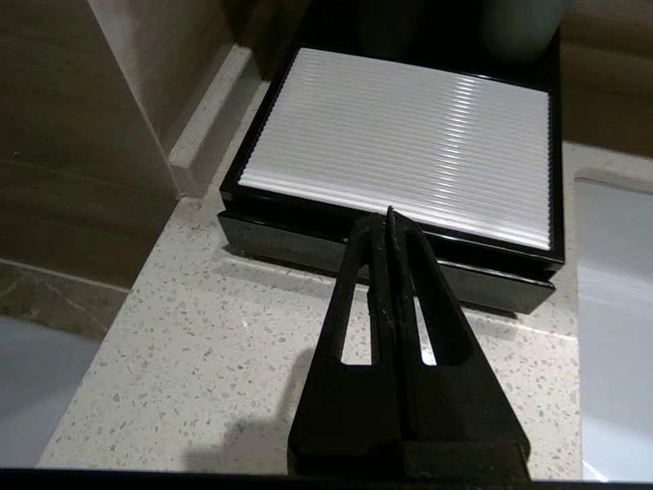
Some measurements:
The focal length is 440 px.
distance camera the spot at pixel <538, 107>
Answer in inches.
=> 12.4
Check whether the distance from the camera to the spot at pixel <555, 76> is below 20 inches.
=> Yes
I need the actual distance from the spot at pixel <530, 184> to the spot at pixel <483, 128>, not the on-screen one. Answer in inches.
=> 2.1
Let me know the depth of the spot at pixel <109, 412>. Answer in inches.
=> 10.8
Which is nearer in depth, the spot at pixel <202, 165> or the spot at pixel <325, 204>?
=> spot at pixel <325, 204>
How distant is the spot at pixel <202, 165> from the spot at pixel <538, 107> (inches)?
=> 9.9
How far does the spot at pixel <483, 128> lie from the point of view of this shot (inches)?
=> 12.0
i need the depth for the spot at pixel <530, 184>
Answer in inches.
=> 11.0
